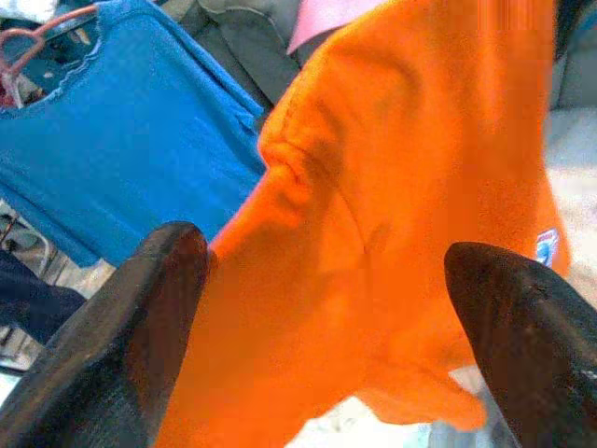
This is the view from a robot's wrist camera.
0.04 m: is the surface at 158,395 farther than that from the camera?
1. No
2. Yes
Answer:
2
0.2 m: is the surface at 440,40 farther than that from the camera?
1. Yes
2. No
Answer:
2
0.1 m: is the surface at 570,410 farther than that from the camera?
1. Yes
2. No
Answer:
2
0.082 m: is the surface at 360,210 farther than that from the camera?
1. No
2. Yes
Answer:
2
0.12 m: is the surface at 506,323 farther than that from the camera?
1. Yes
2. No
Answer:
2
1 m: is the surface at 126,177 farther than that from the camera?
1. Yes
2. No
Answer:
2
